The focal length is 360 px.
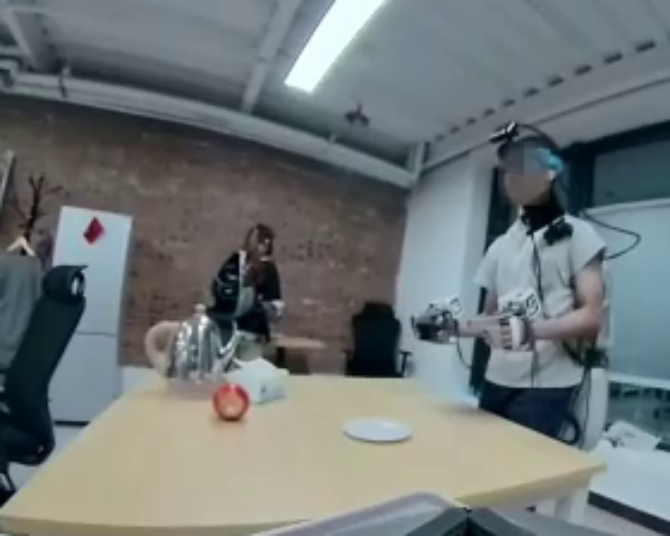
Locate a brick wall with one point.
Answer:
(235, 238)

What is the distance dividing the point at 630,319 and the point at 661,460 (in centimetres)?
93.2

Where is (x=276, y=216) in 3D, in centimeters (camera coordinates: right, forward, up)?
(-55.8, 361.4, 48.7)

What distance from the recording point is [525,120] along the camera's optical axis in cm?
247.7

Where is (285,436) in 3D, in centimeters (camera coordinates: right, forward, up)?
(-10.9, 68.5, -32.3)

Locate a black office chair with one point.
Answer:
[8, 396]

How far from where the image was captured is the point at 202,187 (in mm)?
3398

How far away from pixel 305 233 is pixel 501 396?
288.9 centimetres

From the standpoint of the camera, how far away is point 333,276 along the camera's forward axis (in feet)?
12.322

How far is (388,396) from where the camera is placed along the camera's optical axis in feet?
3.705

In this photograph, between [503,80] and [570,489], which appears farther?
[503,80]

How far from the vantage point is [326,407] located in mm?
924

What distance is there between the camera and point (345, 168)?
3883mm

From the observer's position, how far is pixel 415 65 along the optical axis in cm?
255.4

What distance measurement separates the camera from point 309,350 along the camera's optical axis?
3606mm

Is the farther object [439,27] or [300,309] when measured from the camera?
[300,309]

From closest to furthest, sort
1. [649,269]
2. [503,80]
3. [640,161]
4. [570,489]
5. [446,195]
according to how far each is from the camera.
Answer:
[570,489]
[649,269]
[640,161]
[503,80]
[446,195]

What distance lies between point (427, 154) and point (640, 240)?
2370 millimetres

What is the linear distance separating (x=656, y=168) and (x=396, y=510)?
271.7 centimetres
